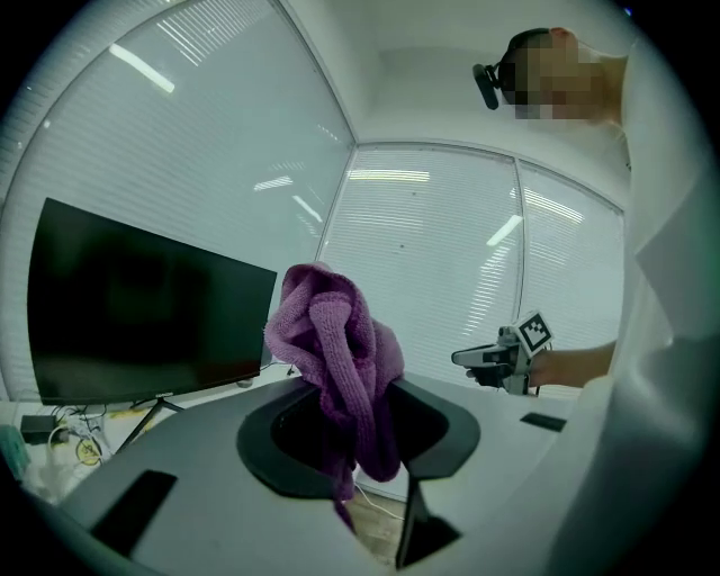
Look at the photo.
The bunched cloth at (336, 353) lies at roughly 83 mm from the camera.
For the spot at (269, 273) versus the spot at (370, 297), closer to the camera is the spot at (269, 273).
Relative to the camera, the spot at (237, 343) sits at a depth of 395 mm.
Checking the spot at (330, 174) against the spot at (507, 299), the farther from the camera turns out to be the spot at (330, 174).
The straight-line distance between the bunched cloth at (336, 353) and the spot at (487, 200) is 1151 mm.
